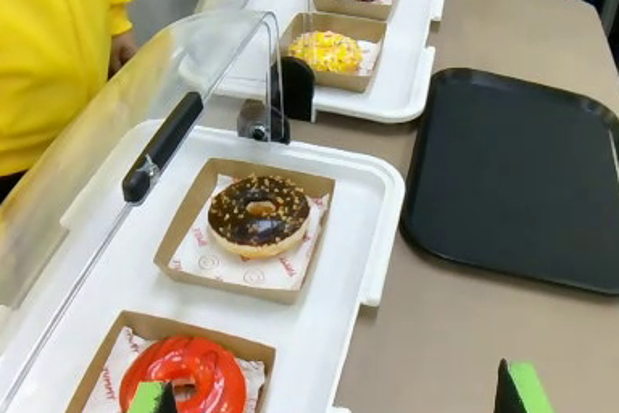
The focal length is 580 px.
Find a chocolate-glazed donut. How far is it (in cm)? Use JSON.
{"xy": [261, 213], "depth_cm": 53.2}
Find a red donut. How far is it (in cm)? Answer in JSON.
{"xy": [192, 362], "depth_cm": 40.4}
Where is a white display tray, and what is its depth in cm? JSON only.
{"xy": [397, 95], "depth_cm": 70.4}
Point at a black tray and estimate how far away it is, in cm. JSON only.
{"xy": [519, 186], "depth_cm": 60.8}
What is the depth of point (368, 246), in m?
0.54
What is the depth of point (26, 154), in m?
0.64
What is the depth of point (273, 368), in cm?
43.3
